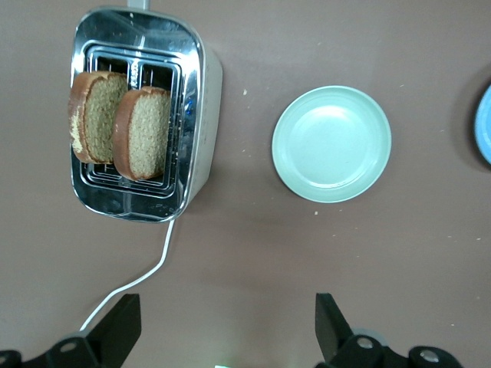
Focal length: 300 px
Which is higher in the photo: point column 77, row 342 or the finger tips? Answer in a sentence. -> The finger tips are higher in the photo.
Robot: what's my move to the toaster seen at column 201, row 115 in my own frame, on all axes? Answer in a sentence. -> It needs 1.8 in left, 5.1 in up and 7.9 in forward.
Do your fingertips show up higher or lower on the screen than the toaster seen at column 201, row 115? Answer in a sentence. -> The fingertips are lower in the photo.
